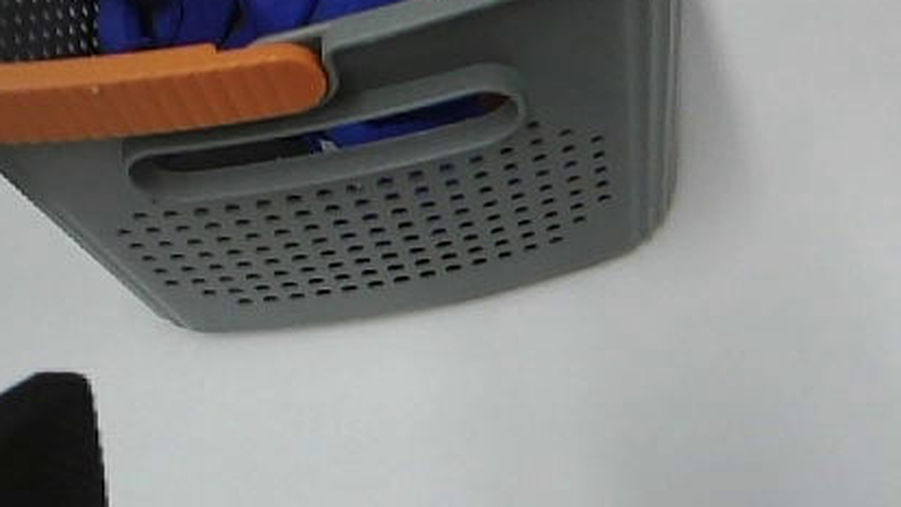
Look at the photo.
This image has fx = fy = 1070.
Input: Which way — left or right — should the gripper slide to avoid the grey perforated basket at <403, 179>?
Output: Right
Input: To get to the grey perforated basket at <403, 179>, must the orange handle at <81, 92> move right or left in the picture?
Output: Right
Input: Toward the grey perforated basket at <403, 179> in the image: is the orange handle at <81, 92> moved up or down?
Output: Down
